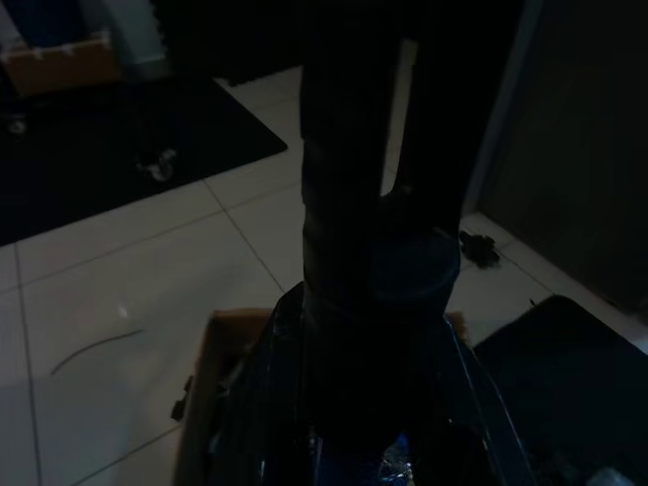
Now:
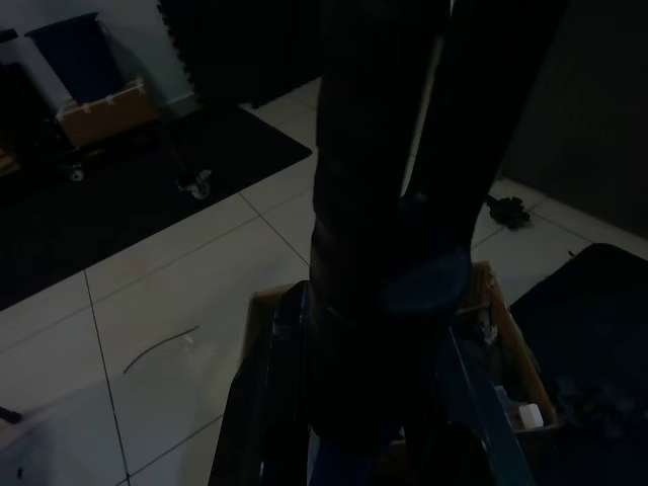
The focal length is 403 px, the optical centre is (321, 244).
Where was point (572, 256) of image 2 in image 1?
[533, 305]
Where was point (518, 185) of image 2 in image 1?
[491, 223]
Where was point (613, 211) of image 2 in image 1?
[578, 266]
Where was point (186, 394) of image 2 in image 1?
[122, 407]
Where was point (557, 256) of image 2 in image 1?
[520, 303]
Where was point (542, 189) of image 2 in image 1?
[514, 231]
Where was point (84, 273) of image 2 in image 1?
[14, 247]
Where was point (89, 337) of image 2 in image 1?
[13, 326]
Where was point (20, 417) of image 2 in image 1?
out of view
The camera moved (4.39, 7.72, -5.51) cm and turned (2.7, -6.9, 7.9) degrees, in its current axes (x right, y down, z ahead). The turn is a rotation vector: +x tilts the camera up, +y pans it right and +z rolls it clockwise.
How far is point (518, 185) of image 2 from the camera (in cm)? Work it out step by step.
Same point in image 1: (491, 223)
Lens distortion: small
With the camera's turn undone = (491, 223) rotated by (-2.7, 6.9, -7.9) degrees = (547, 213)
Disparity in x = 547 - 518 = 29 px
Pixels from centre = 547 - 321 = 226 px
Depth = (focal length · move right - pixels from centre · move ahead) / disparity = (403 · 4.39 - 226 · (-5.51)) / 29 = (1769.17 - (-1245.26)) / 29 = 3014.43 / 29 = 103.9 cm
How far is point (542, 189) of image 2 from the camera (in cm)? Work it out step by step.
Same point in image 1: (514, 231)
Lens distortion: small
With the camera's turn undone = (514, 231) rotated by (-2.7, 6.9, -7.9) degrees = (574, 218)
Disparity in x = 574 - 542 = 32 px
Pixels from centre = 574 - 321 = 253 px
Depth = (focal length · move right - pixels from centre · move ahead) / disparity = (403 · 4.39 - 253 · (-5.51)) / 32 = (1769.17 - (-1394.03)) / 32 = 3163.2 / 32 = 98.8 cm
